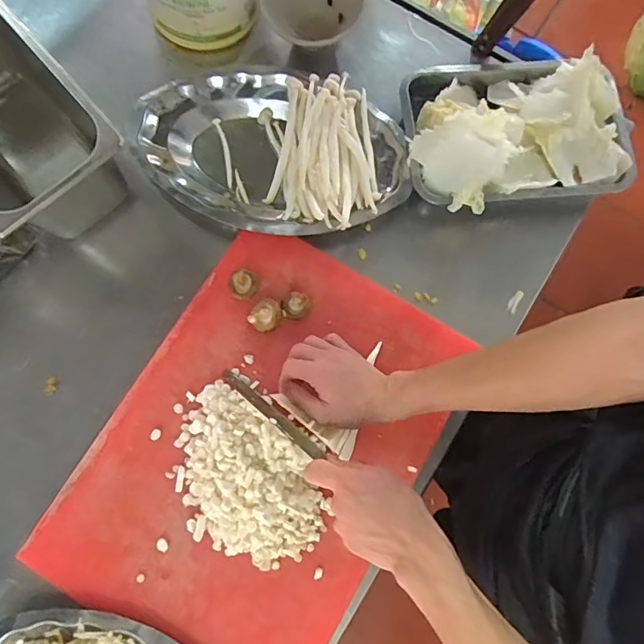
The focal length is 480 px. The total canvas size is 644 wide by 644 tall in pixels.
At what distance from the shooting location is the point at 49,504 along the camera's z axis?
57.5cm

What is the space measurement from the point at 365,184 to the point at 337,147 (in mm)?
60

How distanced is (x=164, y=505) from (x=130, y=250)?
343 mm

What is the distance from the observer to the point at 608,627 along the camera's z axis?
33.0cm

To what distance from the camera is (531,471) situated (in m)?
0.469

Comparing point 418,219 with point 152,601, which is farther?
point 418,219

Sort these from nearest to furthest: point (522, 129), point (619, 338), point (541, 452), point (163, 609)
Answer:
point (619, 338) < point (541, 452) < point (163, 609) < point (522, 129)

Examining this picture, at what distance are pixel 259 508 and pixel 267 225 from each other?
1.128 ft

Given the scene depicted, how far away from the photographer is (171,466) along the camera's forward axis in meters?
0.570

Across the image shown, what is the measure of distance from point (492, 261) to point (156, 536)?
0.551 m

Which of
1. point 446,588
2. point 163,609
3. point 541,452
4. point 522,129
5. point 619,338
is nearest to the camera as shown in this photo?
point 619,338

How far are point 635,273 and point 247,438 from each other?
1.422 metres

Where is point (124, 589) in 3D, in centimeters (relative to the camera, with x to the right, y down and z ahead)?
(-22.1, 29.9, 53.8)

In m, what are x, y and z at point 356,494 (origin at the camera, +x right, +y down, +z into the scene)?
(0.032, 0.162, 0.454)

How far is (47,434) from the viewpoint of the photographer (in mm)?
597

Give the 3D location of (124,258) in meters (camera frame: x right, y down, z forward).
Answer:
(-0.275, -0.089, 0.671)

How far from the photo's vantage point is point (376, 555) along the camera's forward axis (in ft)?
1.457

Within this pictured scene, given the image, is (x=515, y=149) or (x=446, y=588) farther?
(x=515, y=149)

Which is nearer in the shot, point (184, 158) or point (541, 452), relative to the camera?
point (541, 452)

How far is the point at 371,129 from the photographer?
26.28 inches

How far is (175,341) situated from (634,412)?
48.2 cm

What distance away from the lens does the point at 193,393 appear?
1.931ft

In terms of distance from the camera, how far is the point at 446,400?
0.463m
